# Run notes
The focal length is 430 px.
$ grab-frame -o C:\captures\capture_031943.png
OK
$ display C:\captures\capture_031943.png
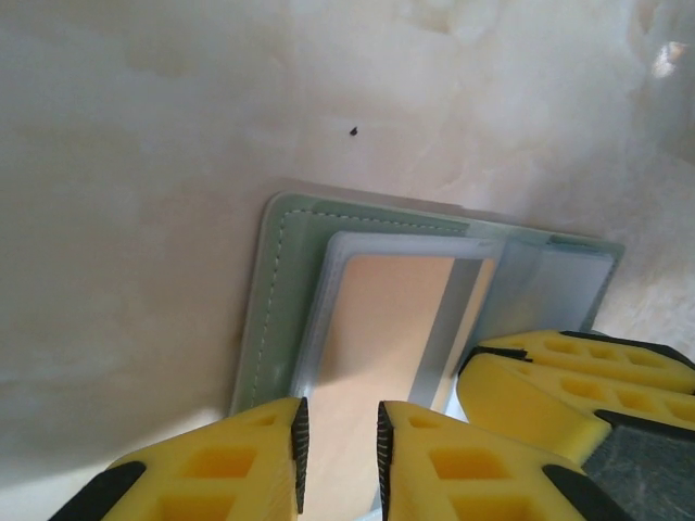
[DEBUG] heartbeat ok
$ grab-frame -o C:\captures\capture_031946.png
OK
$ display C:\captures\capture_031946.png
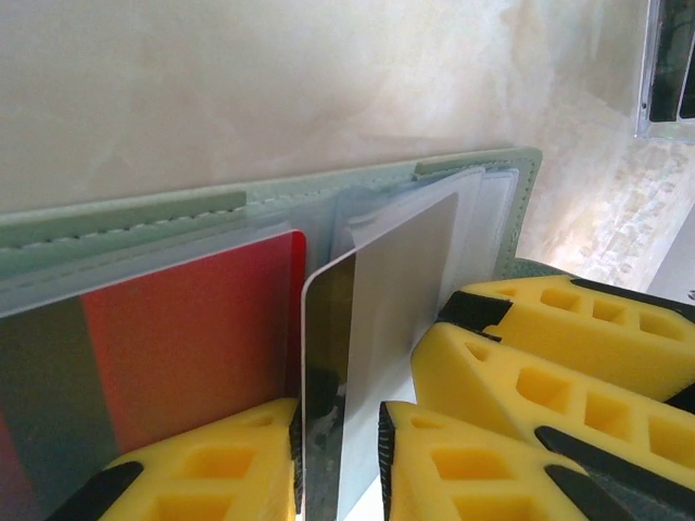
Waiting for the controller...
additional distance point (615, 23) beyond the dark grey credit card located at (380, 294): 5 centimeters
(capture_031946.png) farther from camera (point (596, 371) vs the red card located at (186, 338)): point (596, 371)
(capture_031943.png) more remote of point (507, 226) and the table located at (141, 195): point (507, 226)
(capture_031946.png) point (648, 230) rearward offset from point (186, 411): 27 centimeters
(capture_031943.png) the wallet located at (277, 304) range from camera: 9 centimeters
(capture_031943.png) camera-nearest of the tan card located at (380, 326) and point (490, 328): the tan card located at (380, 326)
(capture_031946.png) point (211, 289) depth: 7 centimeters
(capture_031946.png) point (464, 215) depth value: 11 centimeters
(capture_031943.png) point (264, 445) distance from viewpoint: 7 centimeters
